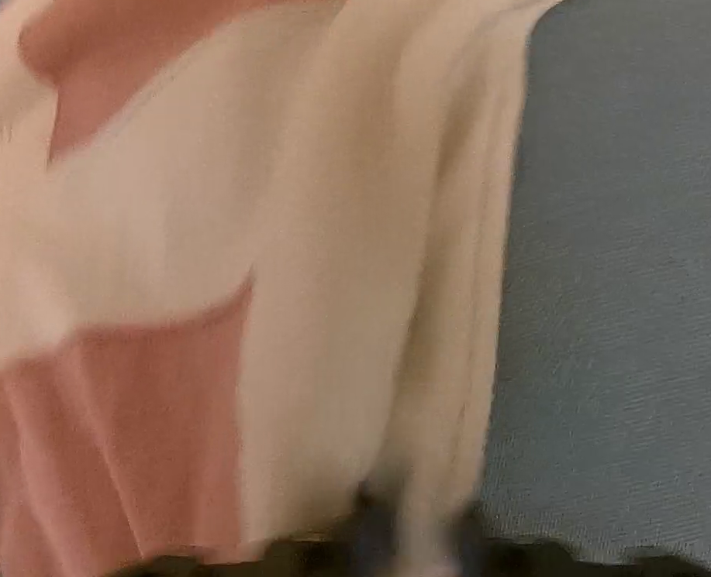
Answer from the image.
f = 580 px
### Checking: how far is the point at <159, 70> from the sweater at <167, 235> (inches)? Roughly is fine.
3

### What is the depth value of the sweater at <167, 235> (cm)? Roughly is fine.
19

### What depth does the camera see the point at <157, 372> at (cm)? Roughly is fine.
18

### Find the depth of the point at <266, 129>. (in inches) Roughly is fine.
7

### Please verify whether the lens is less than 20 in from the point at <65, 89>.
yes

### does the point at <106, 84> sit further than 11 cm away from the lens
yes

